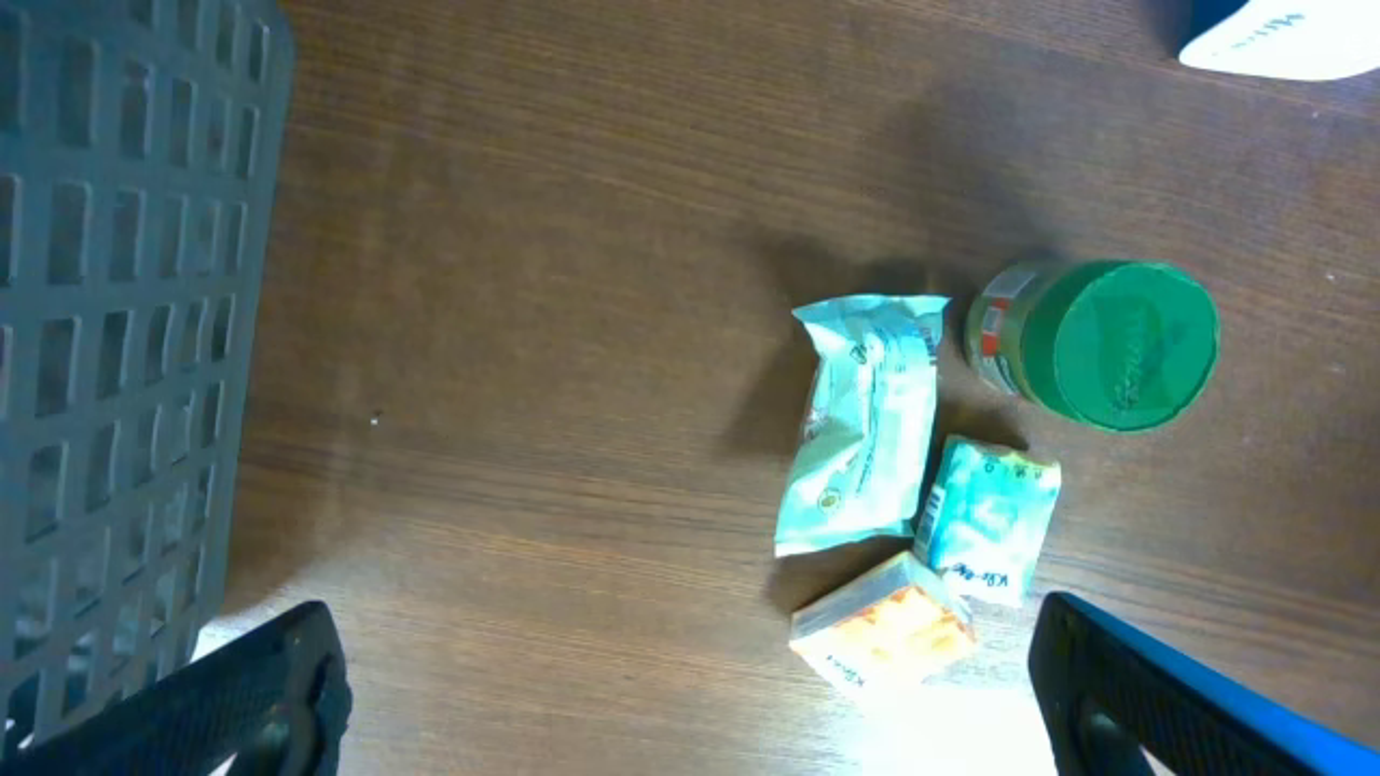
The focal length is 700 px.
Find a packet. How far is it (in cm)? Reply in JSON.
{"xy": [850, 503], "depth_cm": 31.7}
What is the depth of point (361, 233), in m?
0.326
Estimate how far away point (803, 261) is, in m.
0.338
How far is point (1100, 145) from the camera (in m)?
0.335
